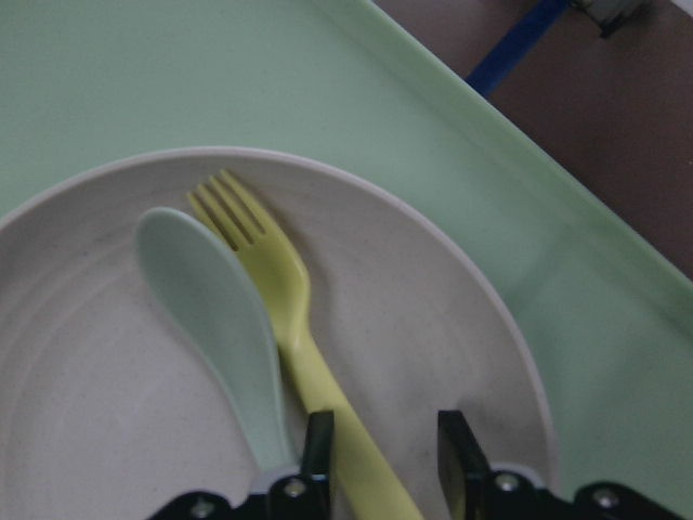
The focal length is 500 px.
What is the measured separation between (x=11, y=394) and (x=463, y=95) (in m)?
0.189

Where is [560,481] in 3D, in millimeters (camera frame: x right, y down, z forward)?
(76, 78, 179)

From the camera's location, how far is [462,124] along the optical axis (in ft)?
0.619

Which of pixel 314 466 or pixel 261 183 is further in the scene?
pixel 261 183

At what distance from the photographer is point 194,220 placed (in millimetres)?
171

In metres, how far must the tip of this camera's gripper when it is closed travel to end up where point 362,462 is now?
0.011

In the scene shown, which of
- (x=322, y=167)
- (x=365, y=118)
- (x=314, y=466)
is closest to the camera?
(x=314, y=466)

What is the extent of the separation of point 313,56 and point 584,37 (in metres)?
0.106

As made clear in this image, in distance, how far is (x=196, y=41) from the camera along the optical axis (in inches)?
7.45

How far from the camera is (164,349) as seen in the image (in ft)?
0.575

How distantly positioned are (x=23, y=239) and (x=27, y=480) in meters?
0.081

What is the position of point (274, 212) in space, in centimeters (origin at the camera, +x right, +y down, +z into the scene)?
(-2.6, -1.7, 17.6)

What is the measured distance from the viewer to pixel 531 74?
0.194 m

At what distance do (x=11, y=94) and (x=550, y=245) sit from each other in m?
0.207

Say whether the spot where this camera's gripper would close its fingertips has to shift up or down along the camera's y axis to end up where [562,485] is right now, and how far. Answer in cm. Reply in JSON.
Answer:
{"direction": "down", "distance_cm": 2.2}

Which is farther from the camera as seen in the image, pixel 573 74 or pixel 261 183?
pixel 573 74

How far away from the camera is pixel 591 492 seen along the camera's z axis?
0.107m

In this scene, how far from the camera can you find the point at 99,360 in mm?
173

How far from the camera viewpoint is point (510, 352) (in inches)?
6.46

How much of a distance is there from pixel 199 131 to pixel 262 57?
37 mm

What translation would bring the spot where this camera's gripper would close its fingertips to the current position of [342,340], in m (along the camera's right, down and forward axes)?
(-0.014, -0.030, 0.017)

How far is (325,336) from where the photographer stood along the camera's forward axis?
0.178m

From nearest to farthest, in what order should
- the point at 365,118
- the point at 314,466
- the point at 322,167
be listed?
the point at 314,466 → the point at 322,167 → the point at 365,118

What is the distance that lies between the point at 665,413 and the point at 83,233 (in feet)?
0.705

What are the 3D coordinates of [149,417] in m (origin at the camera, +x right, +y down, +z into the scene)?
(-0.068, 0.054, 0.173)

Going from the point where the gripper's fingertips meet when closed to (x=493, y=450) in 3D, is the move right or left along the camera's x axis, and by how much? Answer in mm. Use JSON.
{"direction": "right", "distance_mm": 36}

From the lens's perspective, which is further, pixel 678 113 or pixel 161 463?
pixel 678 113
